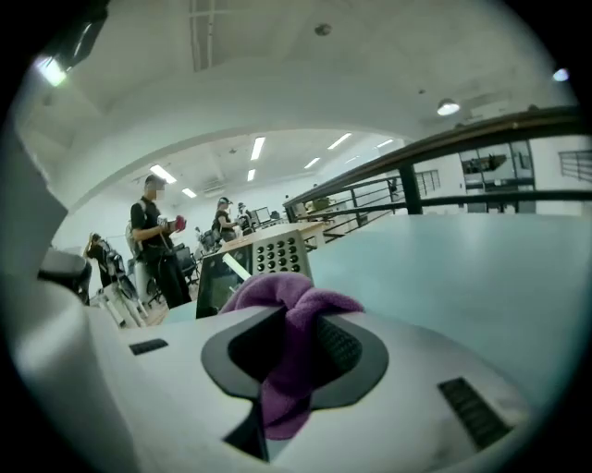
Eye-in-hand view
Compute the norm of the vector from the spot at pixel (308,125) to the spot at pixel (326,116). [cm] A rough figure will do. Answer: around 42 cm
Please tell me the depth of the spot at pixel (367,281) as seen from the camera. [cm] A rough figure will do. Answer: around 20 cm
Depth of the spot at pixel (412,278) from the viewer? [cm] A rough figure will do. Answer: around 16 cm
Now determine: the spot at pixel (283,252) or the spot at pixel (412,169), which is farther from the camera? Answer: the spot at pixel (412,169)
